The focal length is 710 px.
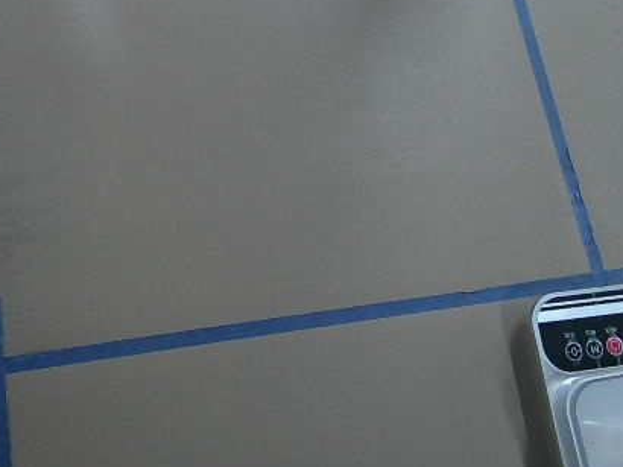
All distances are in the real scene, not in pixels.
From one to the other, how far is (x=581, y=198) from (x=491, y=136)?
3.07 inches

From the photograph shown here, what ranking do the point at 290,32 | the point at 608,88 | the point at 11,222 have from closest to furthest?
1. the point at 11,222
2. the point at 290,32
3. the point at 608,88

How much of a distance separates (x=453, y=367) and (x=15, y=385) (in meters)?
0.273

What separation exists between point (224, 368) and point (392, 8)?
290 mm

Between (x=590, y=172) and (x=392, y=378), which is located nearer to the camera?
(x=392, y=378)

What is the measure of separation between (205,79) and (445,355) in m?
0.245

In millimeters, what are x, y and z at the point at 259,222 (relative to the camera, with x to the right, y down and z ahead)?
(-35, -7, 466)

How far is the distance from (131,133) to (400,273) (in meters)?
0.202

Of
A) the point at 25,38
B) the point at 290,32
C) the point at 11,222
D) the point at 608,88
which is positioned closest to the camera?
the point at 11,222

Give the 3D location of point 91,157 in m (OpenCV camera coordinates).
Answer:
(-0.143, -0.050, 0.453)

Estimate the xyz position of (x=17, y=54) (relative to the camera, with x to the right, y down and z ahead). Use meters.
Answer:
(-0.196, -0.120, 0.460)

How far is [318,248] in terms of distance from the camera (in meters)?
0.470

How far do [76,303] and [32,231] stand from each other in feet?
0.176

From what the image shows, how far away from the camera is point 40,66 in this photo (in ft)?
1.513

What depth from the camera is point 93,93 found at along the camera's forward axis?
464 millimetres

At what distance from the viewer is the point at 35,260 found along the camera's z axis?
43.0 centimetres

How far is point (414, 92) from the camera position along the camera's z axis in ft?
1.684

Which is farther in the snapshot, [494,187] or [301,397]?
[494,187]

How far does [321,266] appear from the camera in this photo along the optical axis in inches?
18.37

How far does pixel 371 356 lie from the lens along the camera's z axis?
18.06 inches

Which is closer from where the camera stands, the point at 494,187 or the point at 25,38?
the point at 25,38

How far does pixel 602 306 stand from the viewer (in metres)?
0.479

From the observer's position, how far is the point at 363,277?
47.1 cm
